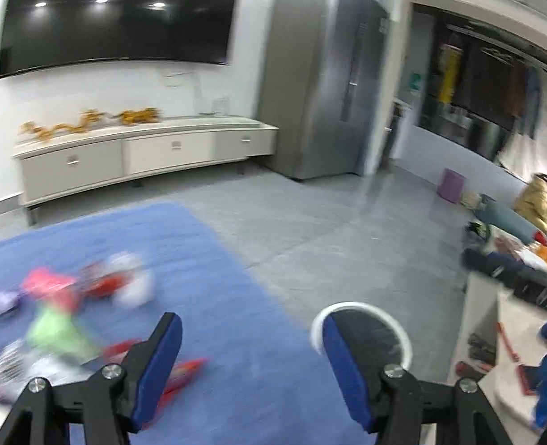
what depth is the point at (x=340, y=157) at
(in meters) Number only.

2.42

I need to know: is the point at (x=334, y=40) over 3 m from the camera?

No

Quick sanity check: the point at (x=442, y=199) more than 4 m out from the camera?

No

